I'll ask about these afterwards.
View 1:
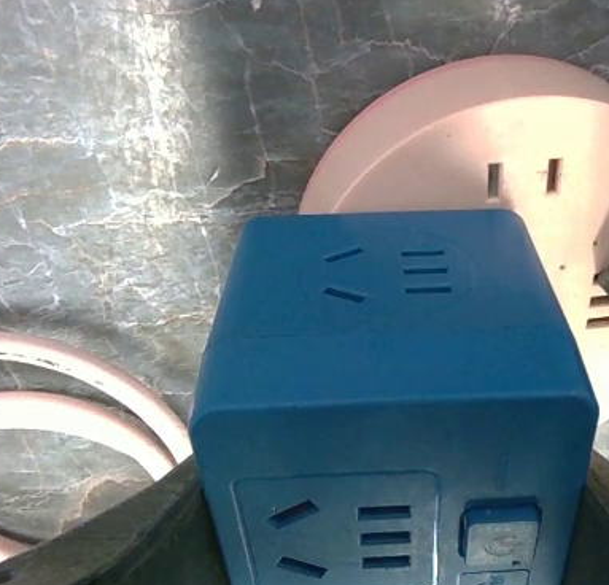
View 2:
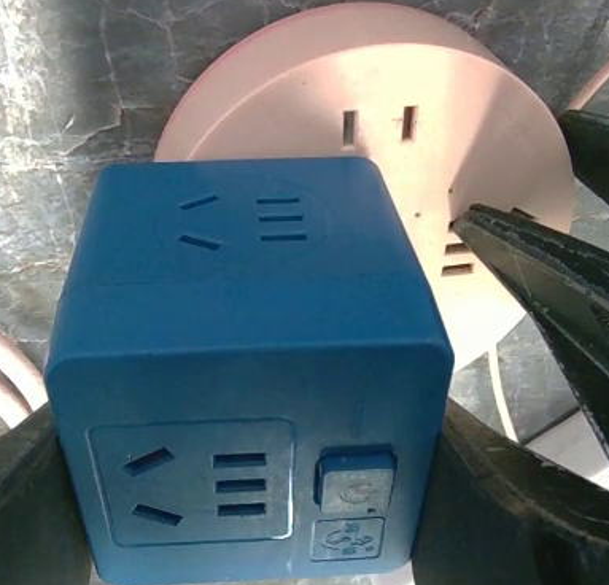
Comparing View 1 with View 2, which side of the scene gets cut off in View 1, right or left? right
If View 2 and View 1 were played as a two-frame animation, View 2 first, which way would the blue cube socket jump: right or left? right
